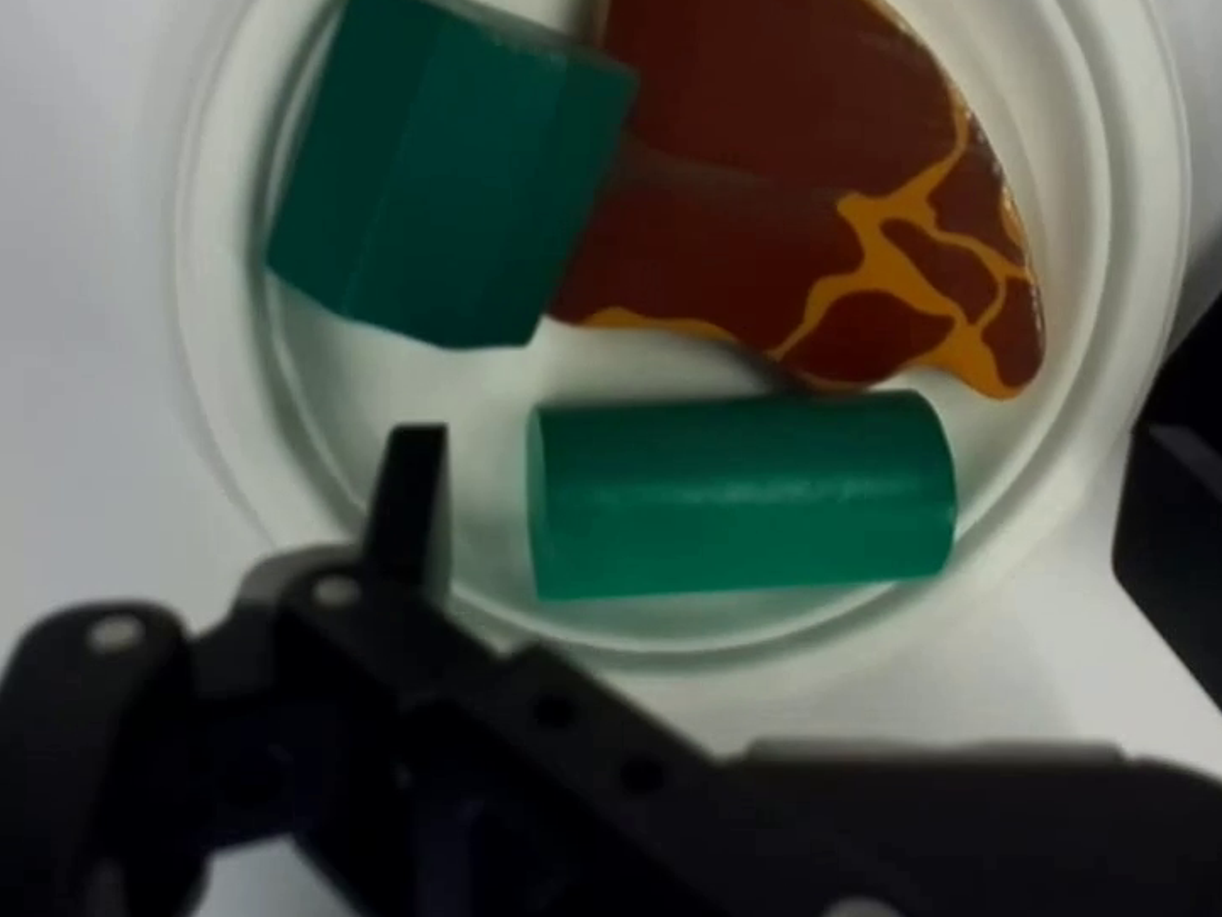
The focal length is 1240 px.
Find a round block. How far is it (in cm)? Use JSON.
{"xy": [743, 495], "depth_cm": 18.8}
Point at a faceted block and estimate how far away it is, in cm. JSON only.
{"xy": [455, 165], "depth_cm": 15.8}
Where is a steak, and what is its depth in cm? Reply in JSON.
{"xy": [795, 122], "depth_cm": 18.7}
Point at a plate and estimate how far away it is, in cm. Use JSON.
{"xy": [222, 175], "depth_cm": 17.9}
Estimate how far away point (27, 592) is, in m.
0.20
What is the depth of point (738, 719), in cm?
22.3
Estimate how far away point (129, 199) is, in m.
0.18
